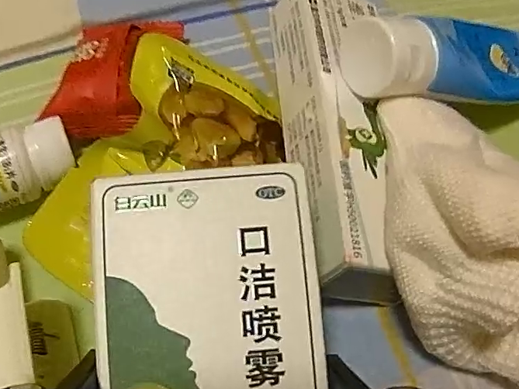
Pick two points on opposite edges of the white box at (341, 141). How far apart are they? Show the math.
Real size ≈ 3.4 cm
Edges: (286, 146), (383, 138)
Apparent size = sqrt((383 - 286)^2 + (146 - 138)^2) = 97 px
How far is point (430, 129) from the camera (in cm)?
17.6
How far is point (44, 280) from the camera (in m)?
0.19
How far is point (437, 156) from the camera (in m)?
0.16
